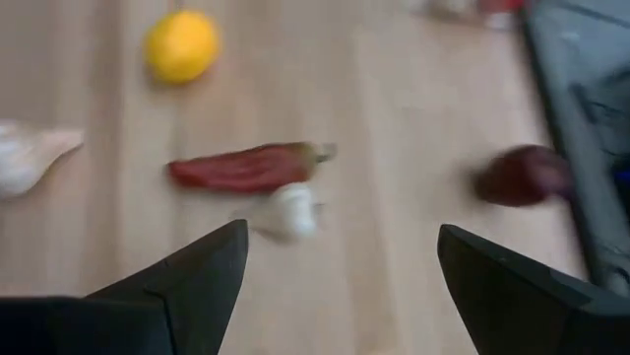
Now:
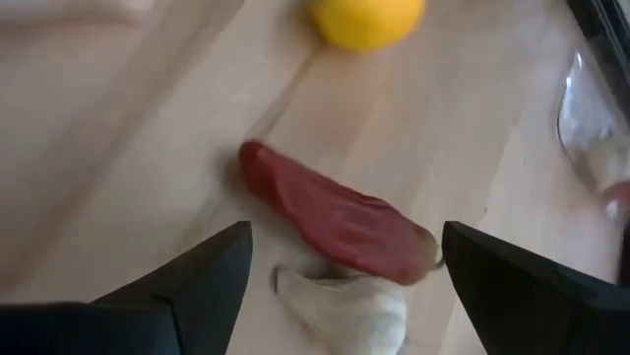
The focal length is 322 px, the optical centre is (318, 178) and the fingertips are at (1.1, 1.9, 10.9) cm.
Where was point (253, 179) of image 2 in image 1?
[184, 181]
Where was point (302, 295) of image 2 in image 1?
[253, 216]
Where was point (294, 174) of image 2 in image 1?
[201, 165]
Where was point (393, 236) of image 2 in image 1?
[277, 160]
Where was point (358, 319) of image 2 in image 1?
[281, 210]
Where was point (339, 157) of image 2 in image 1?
[233, 137]
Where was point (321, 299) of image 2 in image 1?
[263, 212]
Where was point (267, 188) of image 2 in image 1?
[193, 180]
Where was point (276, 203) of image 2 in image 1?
[204, 184]
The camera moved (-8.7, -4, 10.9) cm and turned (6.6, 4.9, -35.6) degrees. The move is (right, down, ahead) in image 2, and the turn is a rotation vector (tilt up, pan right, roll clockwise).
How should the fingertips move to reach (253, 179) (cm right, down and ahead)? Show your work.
Same point in image 1: (184, 181)
Lens distortion: small
Without the rotation = (184, 181) rotated by (-6.6, -4.9, 35.6) degrees = (166, 127)
Parallax in x = 166 - 253 = -87 px
Pixels from centre = 166 - 318 = -152 px
Depth = (focal length * move right - pixels from centre * move ahead) / parallax = (322 * (-8.7) - (-152) * 10.9) / (-87) = (-2801.4 - (-1656.8)) / (-87) = -1144.6 / (-87) = 13.2 cm
Right of the camera = (x - centre x) * depth / focal length = (253 - 318) * 13.2 / 322 = -2.7 cm
Down from the camera = (y - centre y) * depth / focal length = (179 - 178) * 13.2 / 322 = 0.0 cm
Offset = (right, down, depth) - fingertips = (-2.7, 0.0, 13.2) - (1.1, 1.9, 10.9) = (-3.8, -1.9, 2.3) cm
Would closing now pinch that exact spot? no
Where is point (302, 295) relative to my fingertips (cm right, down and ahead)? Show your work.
Same point in image 1: (253, 216)
Lens distortion: small
Without the rotation = (253, 216) rotated by (-6.6, -4.9, 35.6) degrees = (203, 198)
Parallax in x = 203 - 302 = -99 px
Pixels from centre = 203 - 318 = -115 px
Depth = (focal length * move right - pixels from centre * move ahead) / parallax = (322 * (-8.7) - (-115) * 10.9) / (-99) = (-2801.4 - (-1253.5)) / (-99) = -1547.9 / (-99) = 15.6 cm
Right of the camera = (x - centre x) * depth / focal length = (302 - 318) * 15.6 / 322 = -0.8 cm
Down from the camera = (y - centre y) * depth / focal length = (295 - 178) * 15.6 / 322 = 5.7 cm
Offset = (right, down, depth) - fingertips = (-0.8, 5.7, 15.6) - (1.1, 1.9, 10.9) = (-1.9, 3.8, 4.7) cm
Would closing now pinch that exact spot? no
